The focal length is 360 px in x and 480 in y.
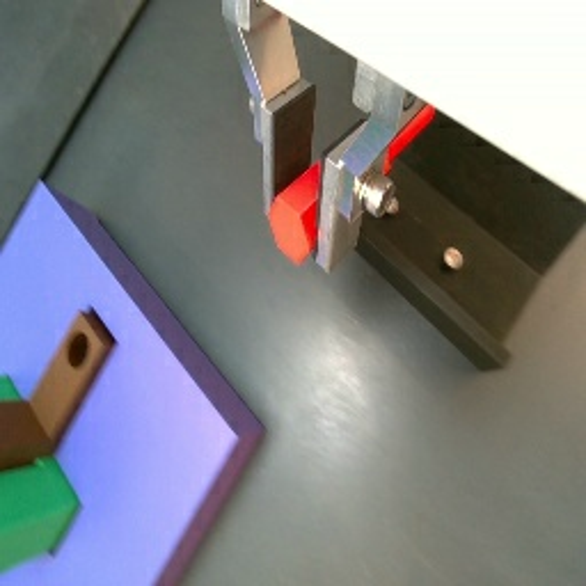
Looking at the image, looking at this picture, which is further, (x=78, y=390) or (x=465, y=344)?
(x=78, y=390)

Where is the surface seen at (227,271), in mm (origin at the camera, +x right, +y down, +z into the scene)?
(-47, -15, 291)

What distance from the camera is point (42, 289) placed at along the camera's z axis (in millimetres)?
272

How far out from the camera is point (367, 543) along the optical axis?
0.766 ft

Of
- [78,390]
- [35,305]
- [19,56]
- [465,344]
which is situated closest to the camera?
[465,344]

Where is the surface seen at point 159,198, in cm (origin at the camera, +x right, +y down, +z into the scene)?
(-11.4, -6.6, 32.1)

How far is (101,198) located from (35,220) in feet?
0.217

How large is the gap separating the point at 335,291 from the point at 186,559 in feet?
0.587

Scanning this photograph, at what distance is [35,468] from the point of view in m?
0.233

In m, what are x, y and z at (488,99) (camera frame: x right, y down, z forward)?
(0.037, -0.027, 0.065)

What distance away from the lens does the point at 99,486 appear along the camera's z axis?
234 mm

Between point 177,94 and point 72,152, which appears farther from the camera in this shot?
point 72,152

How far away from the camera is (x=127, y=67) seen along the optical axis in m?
0.355

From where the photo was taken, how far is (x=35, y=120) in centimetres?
34.4

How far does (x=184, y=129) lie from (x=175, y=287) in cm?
11.0

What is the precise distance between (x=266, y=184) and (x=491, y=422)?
0.184m

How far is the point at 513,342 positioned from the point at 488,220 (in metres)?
0.061

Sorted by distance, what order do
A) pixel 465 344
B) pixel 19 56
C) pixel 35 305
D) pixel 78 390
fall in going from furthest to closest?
1. pixel 19 56
2. pixel 35 305
3. pixel 78 390
4. pixel 465 344

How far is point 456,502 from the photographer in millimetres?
223

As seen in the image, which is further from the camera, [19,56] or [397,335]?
[19,56]

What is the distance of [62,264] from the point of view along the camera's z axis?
0.884 ft

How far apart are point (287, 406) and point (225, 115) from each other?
7.65 inches

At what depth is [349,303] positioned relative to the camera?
0.260 meters
